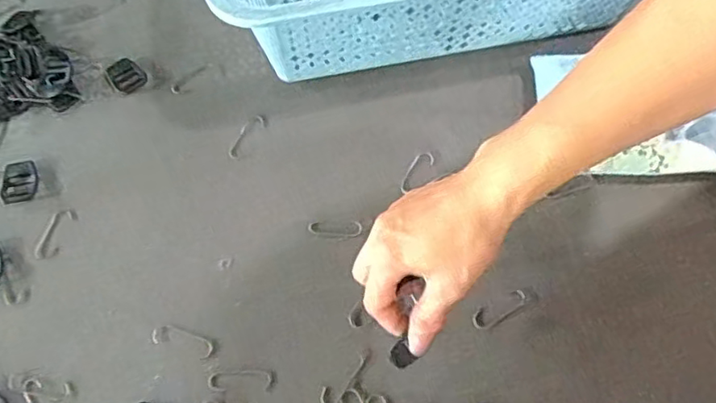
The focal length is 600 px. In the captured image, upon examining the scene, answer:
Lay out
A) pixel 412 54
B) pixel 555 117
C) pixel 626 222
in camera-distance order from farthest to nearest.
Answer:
pixel 412 54 → pixel 626 222 → pixel 555 117

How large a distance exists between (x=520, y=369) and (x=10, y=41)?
533 millimetres

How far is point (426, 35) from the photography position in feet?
1.648

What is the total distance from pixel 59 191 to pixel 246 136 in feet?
0.525

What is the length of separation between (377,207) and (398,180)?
1.20 inches

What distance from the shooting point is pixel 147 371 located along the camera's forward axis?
0.430m

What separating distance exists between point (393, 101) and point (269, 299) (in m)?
0.201

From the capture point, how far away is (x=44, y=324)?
0.451 m

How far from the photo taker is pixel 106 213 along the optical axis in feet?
1.597

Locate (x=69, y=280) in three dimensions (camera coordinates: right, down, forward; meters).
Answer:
(-0.224, 0.061, 0.466)

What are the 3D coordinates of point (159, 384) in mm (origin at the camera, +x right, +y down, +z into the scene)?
(-141, 130, 426)

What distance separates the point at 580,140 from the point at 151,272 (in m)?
0.327

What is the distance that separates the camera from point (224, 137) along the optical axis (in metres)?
0.515

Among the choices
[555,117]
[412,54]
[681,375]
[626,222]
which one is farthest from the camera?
[412,54]

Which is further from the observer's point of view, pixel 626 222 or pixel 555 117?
pixel 626 222

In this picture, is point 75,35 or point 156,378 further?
point 75,35

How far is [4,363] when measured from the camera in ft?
1.436

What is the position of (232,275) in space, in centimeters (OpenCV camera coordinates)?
(-9.7, 5.7, 46.2)

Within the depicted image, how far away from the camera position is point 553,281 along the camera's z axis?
445 mm

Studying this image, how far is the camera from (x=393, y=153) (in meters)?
0.499

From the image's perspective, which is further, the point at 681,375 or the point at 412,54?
the point at 412,54

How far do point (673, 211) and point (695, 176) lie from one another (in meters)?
0.037

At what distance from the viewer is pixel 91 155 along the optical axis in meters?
0.510
